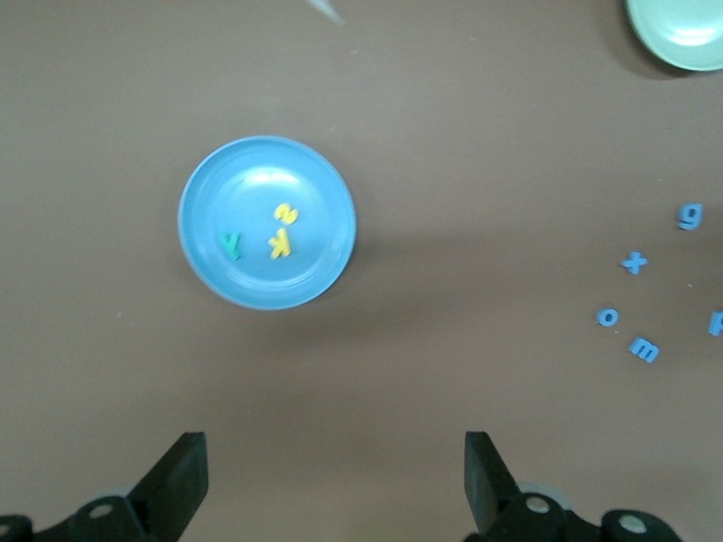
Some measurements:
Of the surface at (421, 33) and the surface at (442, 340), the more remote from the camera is the surface at (442, 340).
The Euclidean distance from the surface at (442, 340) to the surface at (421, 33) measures 368 millimetres.
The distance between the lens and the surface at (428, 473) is 621 millimetres.
